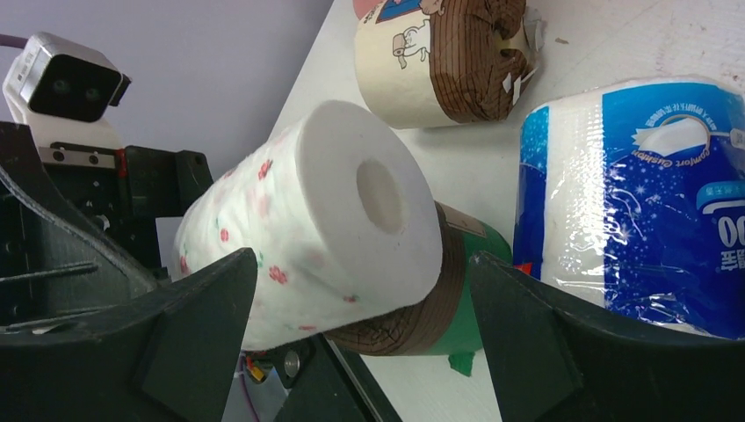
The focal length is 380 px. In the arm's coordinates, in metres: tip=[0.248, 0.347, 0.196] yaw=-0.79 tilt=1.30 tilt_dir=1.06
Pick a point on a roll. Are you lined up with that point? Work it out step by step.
Roll: at (321, 202)
Where the gripper would land if it went straight down: (362, 257)
Error right in the picture ~ -0.004 m
Error up in the picture ~ 0.020 m
Picture right, in the arm's axes = (cos(yaw), sin(yaw)) = (cos(-0.79), sin(-0.79)) = (0.704, -0.710)
Picture up, in the arm's axes = (-sin(yaw), cos(yaw)) = (0.710, 0.704)
Move = error right * picture right + error up * picture up = -0.004 * (0.704, -0.710) + 0.020 * (0.710, 0.704) = (0.011, 0.017) m
Goal = tip + move = (0.248, 0.347) + (0.011, 0.017) = (0.259, 0.364) m
Length of the move = sqrt(0.011**2 + 0.017**2) = 0.02025 m
Lined up (within 0.02 m)? 0.02025 >= 0.02, so no
